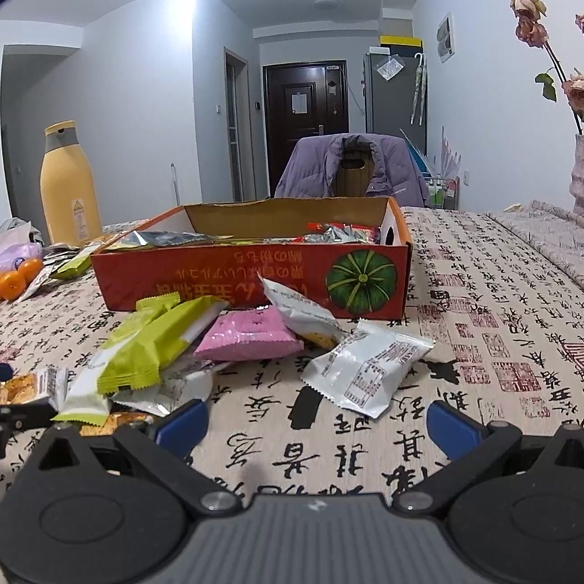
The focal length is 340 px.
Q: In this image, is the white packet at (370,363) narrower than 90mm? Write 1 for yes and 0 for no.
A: 1
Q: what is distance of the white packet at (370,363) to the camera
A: 213mm
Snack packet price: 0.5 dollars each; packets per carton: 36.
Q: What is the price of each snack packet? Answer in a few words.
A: 0.5 dollars each
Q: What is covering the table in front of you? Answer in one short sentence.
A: The table is covered with a beige cloth printed with black and red characters.
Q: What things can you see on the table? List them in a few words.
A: Cardboard box, snack packets, yellow jug, orange fruit, vase of flowers
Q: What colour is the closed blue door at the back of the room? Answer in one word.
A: Brown
